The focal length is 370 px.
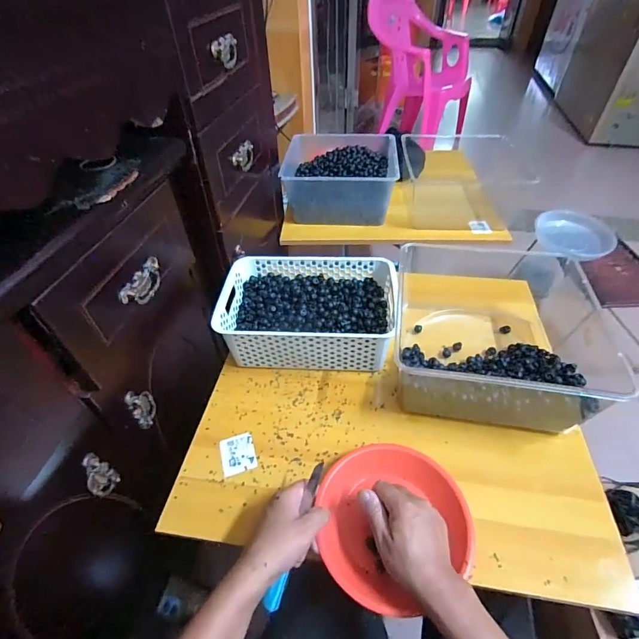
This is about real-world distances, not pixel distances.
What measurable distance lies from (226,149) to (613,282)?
120.2 centimetres

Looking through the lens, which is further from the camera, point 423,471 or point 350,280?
point 350,280

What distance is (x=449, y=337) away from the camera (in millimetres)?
701

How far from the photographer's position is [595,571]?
44.4 centimetres

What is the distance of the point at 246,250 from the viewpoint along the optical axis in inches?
35.91

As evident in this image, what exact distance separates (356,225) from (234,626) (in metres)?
0.868

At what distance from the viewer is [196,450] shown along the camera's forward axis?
570 mm

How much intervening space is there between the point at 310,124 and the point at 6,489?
178.8 centimetres

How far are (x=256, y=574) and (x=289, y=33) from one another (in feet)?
5.822

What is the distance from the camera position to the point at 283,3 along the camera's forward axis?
4.593 ft

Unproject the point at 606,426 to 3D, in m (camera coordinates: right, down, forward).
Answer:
(0.903, 0.338, 1.171)

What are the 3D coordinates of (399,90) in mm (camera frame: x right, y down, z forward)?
(527, -1501, 2432)

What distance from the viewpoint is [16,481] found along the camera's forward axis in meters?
0.389

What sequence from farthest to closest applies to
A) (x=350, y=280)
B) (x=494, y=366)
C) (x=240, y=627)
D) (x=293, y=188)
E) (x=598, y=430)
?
(x=598, y=430) → (x=293, y=188) → (x=350, y=280) → (x=494, y=366) → (x=240, y=627)

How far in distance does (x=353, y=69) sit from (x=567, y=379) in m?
2.535

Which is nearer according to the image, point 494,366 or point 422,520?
point 422,520

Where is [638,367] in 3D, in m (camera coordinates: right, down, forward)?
(1.059, 0.160, 1.233)

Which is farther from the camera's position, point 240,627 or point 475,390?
point 475,390

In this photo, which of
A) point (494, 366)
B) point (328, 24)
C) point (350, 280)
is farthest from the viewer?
point (328, 24)

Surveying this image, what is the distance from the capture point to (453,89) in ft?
7.928

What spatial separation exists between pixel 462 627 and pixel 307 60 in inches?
73.75

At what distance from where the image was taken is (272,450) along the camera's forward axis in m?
0.567

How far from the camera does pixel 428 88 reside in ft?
7.326
